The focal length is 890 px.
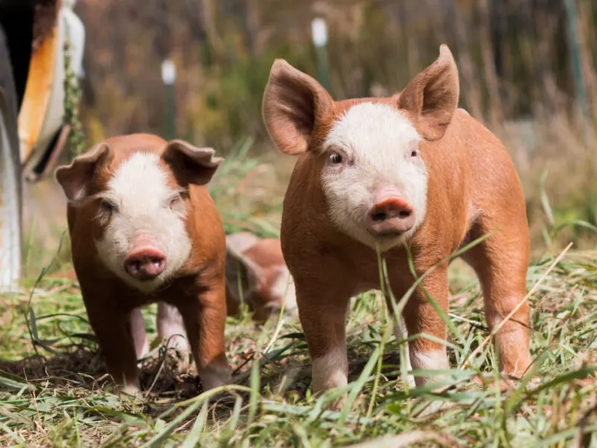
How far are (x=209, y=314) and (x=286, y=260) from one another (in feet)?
2.03

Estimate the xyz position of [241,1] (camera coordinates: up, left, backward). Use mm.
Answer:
(3586, 912, -14227)

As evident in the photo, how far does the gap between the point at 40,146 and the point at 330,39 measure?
20.2 ft

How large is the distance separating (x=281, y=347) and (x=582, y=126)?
15.3 ft

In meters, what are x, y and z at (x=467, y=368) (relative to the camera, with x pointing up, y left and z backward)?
(-0.45, -0.53, -2.81)

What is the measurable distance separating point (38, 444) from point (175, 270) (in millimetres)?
807

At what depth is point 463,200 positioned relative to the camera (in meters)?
2.88

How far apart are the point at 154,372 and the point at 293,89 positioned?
1510mm

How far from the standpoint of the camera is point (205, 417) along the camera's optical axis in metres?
2.45

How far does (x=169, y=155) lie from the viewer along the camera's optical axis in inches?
129

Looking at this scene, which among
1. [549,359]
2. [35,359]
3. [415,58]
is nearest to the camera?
[549,359]

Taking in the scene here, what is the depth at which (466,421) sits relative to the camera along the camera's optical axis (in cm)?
232

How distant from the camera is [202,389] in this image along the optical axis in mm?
3339

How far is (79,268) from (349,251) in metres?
1.15

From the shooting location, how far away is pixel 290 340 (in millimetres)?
3757

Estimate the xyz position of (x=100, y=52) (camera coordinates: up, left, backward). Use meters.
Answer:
(2.69, 3.11, -13.76)

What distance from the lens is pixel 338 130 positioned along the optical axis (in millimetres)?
2615

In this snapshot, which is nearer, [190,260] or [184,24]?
[190,260]

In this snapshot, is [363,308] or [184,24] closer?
[363,308]

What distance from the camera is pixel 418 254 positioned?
264 cm

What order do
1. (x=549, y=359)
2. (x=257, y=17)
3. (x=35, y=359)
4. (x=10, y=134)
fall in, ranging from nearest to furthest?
(x=549, y=359), (x=35, y=359), (x=10, y=134), (x=257, y=17)

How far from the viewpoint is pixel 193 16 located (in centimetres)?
1430
